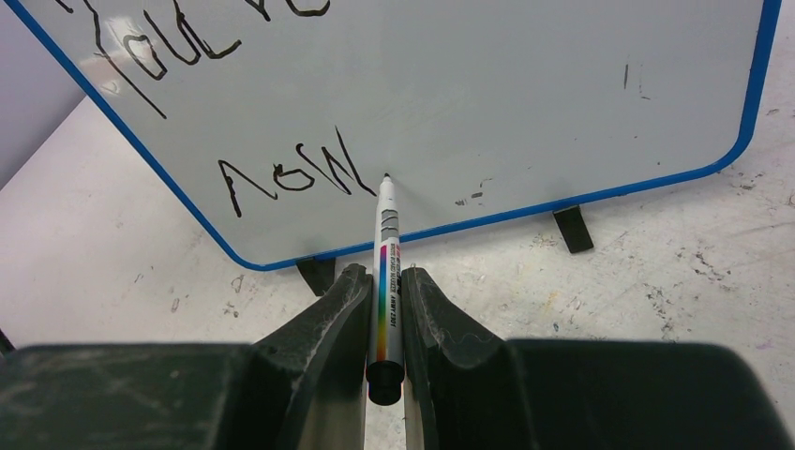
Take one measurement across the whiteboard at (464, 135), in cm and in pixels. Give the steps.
Physical size ~ 31.3 cm
Edges: (124, 135), (752, 135)
Apparent size = 752 - 124 = 628 px
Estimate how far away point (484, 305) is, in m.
0.233
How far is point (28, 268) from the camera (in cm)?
42.3
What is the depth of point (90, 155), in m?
0.491
